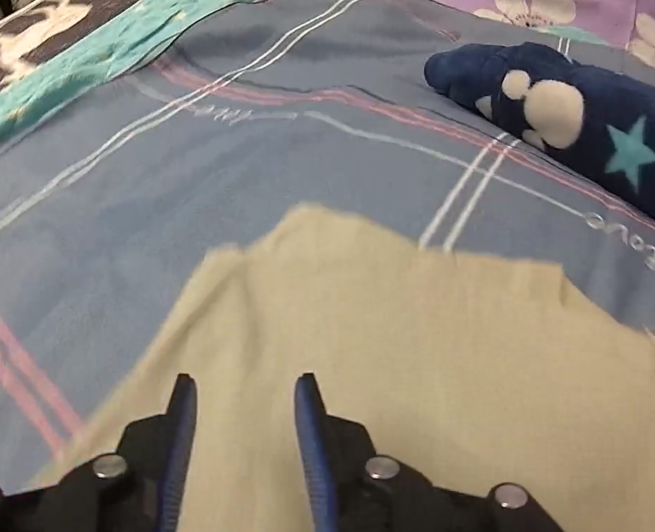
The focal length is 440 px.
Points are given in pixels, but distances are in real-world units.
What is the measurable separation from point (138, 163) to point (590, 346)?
0.357m

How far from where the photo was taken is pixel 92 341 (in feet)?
0.667

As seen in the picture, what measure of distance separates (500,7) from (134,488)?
0.934 meters

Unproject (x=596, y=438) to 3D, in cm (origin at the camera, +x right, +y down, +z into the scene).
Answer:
(12.8, 7.6, 15.9)

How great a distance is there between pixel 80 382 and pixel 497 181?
286 mm

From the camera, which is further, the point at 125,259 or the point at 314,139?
the point at 314,139

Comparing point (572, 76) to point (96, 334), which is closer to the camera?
point (96, 334)

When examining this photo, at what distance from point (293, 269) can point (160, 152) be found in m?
0.209

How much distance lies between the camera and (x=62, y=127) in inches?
14.53

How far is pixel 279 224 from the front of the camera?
256 mm

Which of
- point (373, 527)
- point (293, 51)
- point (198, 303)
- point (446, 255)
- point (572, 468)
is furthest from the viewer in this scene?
point (293, 51)

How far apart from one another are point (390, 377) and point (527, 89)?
29.9 cm

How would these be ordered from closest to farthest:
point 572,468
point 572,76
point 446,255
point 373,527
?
point 373,527 → point 572,468 → point 446,255 → point 572,76

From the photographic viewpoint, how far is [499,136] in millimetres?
350

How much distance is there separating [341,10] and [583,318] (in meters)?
0.518

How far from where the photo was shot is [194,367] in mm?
184

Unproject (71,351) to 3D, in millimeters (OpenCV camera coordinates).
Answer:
(-135, 46, 198)

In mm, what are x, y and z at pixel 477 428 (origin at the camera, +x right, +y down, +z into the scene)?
(66, 67, 167)

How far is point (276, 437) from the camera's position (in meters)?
0.165

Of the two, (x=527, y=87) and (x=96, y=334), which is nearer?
(x=96, y=334)

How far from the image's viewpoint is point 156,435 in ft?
0.280

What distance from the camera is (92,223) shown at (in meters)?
0.286

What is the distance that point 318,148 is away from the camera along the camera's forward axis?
30.8 centimetres
